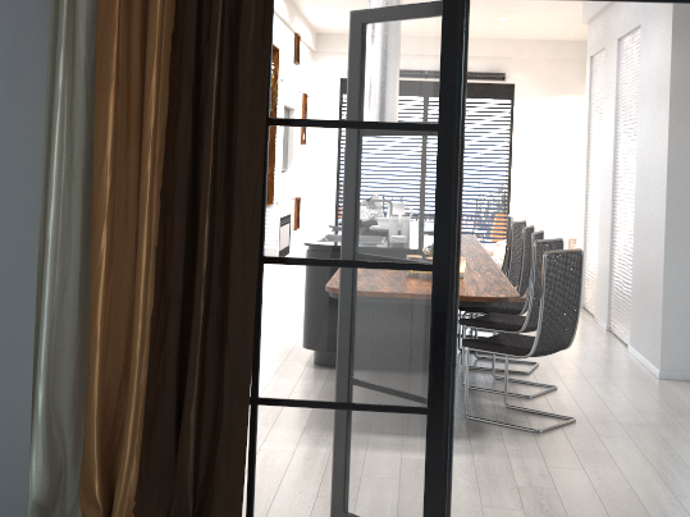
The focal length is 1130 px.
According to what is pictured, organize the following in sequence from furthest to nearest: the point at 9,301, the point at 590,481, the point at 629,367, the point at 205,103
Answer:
the point at 629,367, the point at 590,481, the point at 9,301, the point at 205,103

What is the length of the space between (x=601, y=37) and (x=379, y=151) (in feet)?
25.7

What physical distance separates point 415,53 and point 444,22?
15cm

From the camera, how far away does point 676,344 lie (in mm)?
8300

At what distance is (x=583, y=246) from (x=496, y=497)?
24.3 ft

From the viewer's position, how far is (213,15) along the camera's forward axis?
3805 mm

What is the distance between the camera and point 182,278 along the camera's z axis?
3919 millimetres

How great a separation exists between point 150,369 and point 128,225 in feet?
1.64

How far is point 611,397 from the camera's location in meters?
7.58

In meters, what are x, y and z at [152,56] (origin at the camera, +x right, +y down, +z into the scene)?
(-0.66, -0.69, 3.86)

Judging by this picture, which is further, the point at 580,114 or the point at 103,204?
the point at 580,114

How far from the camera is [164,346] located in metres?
3.94

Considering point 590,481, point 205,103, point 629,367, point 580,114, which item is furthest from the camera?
point 580,114

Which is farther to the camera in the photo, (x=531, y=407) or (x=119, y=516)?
(x=531, y=407)

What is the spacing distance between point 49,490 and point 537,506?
2.18m

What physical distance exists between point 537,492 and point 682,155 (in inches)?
146

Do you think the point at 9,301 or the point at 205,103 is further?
the point at 9,301

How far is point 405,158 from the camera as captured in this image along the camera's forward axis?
13.7ft

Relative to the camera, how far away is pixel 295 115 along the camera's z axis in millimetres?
4178

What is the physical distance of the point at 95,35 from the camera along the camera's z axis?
394 centimetres

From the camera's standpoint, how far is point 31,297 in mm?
4073

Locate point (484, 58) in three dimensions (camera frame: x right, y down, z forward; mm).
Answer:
(2043, -2929, 16445)

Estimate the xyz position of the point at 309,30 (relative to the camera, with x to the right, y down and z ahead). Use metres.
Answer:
(-0.13, -0.85, 4.15)
